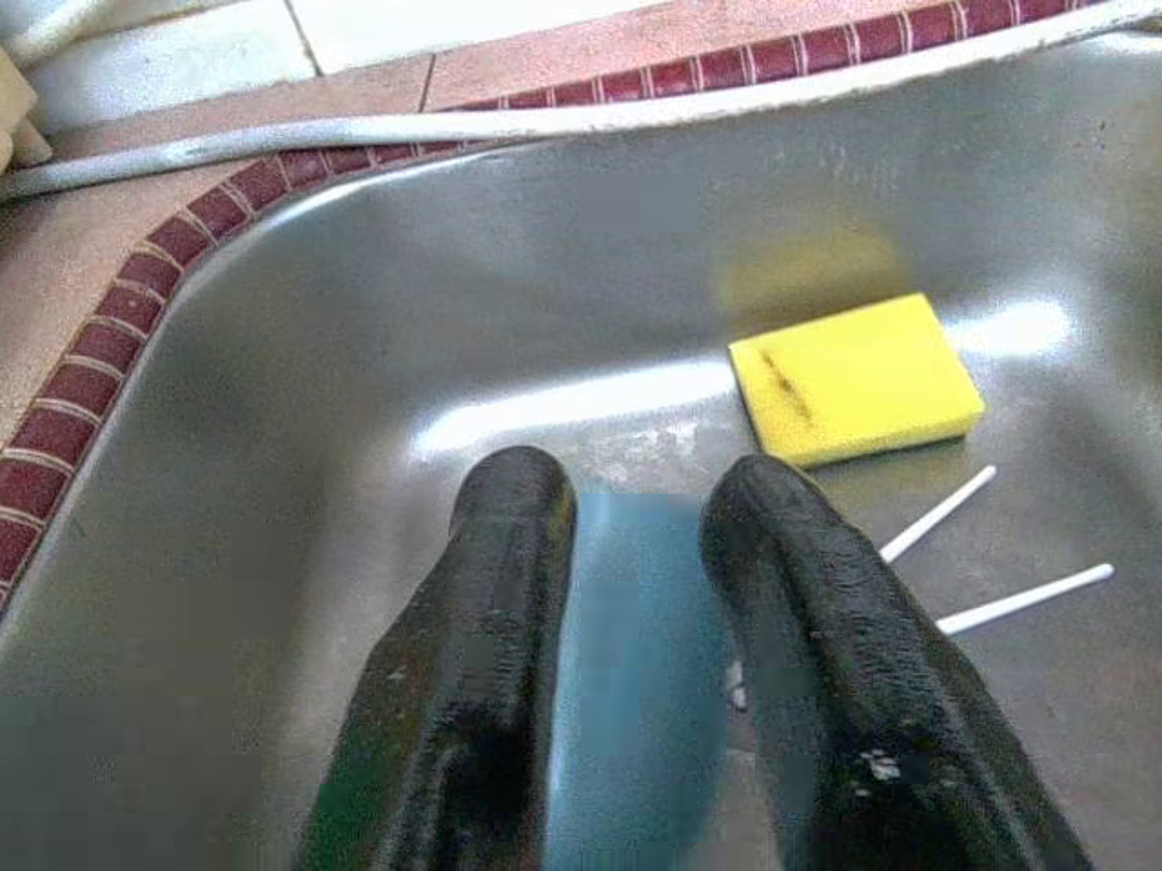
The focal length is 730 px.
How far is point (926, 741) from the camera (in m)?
0.056
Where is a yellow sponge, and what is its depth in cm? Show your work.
Location: (868, 380)
Opposite edges: (751, 415), (958, 358)
Size in pixels = sqrt((958 - 751)^2 + (415 - 358)^2) = 215 px
Physical size ≈ 9.5 cm
Distance = focal length * physical size / size in pixels = 730 * 9.5 / 215 = 32.3 cm
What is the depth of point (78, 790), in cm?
18.9
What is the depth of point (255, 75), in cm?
33.8
